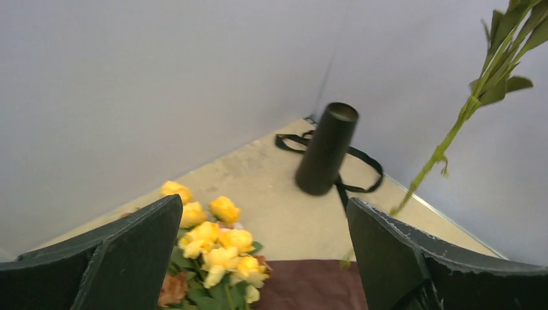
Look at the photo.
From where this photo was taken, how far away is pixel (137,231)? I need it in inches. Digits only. 4.0
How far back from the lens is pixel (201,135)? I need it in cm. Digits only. 61.0
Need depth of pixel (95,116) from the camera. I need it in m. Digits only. 0.420
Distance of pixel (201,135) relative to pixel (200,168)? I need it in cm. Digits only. 9.0
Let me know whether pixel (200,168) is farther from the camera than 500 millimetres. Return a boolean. True
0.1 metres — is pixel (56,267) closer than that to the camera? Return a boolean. True
